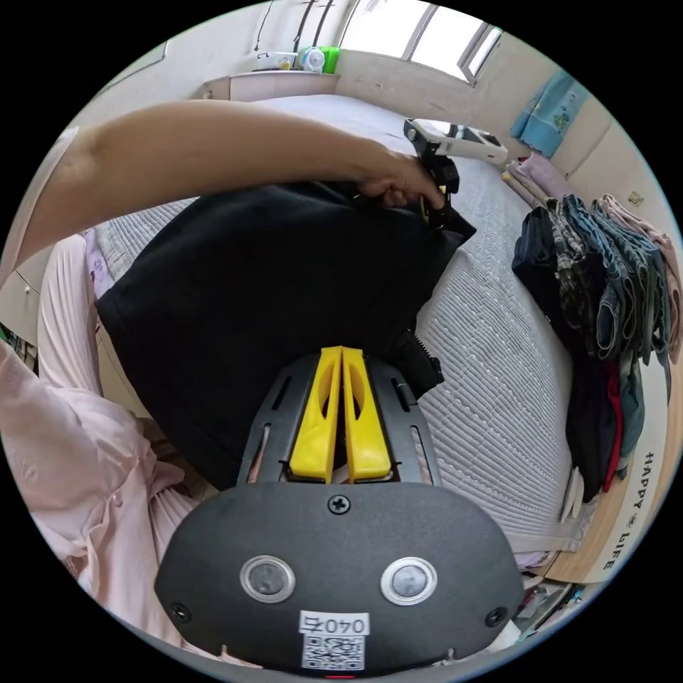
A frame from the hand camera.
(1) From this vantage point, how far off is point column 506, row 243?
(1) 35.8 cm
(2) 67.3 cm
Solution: (1)
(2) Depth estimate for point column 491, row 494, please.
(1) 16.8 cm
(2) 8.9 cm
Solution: (1)
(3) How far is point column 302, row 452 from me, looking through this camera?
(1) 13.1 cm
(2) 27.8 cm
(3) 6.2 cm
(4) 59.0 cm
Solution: (3)
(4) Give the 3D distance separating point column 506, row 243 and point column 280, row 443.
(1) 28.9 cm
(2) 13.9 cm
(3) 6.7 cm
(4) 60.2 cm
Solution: (4)
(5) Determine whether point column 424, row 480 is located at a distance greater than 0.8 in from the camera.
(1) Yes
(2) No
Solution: (1)
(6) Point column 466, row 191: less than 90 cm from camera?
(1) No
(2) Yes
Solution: (2)
